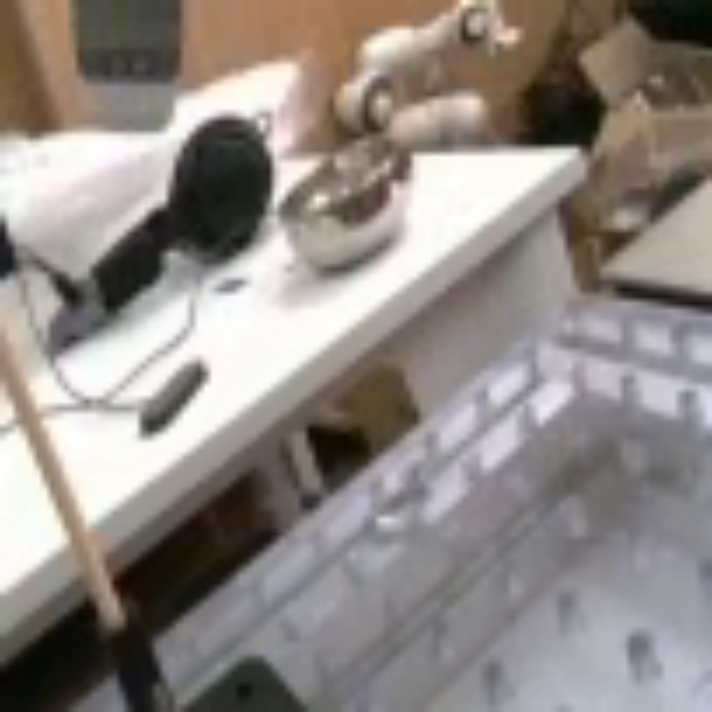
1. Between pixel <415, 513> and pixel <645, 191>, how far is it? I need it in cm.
Approx. 189.8 cm
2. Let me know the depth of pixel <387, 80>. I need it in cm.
Approx. 260.9 cm
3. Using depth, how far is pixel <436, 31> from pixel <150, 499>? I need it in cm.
Approx. 226.8 cm
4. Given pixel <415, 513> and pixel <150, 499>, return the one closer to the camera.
Pixel <415, 513>
